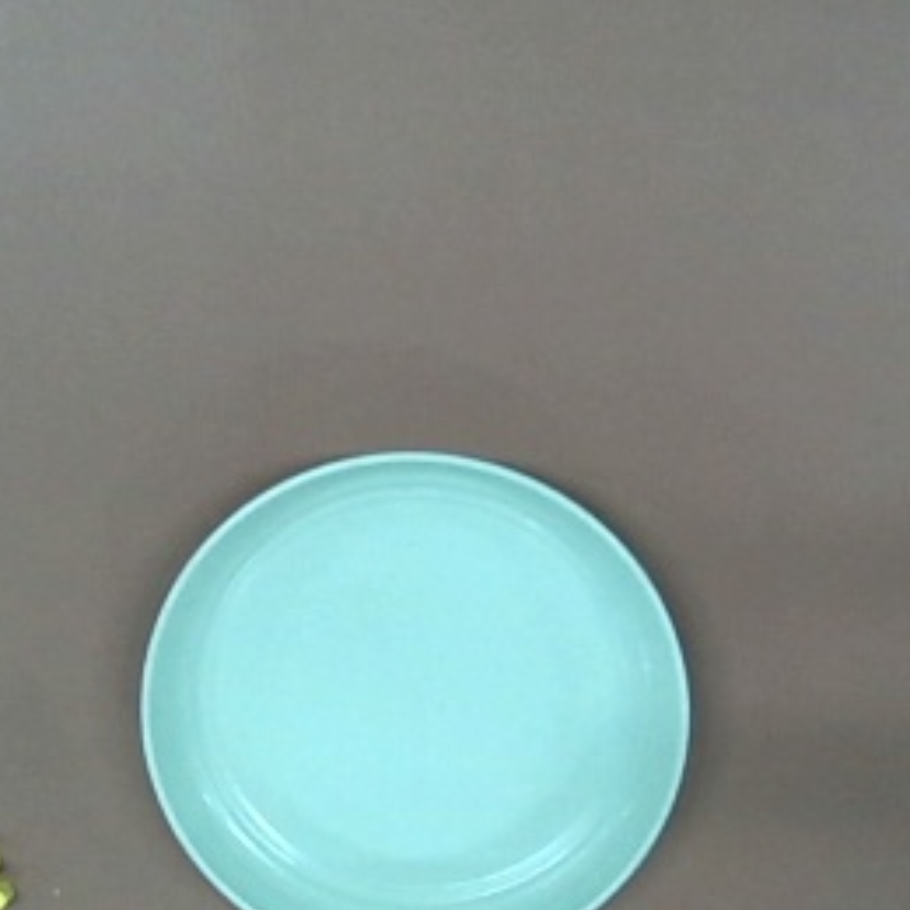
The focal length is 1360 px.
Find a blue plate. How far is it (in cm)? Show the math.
Position in the image: (414, 670)
Opposite edges: (145, 710), (687, 710)
Apparent size = 687 - 145 = 542 px
Actual size ≈ 19.6 cm
Distance = focal length × actual size / apparent size = 1360 × 19.6 / 542 = 49.2 cm
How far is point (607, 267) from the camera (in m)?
0.475
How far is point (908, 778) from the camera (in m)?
0.517
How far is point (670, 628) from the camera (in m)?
0.477
